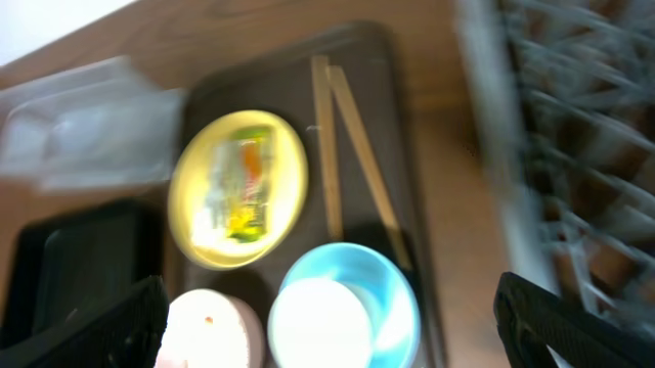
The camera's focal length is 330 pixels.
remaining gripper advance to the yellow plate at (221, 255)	9.5 in
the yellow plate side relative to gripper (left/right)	left
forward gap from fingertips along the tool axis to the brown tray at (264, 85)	14.4 in
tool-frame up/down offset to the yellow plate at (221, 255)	down by 6.5 in
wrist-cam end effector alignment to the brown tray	left by 3.1 in, up by 0.3 in
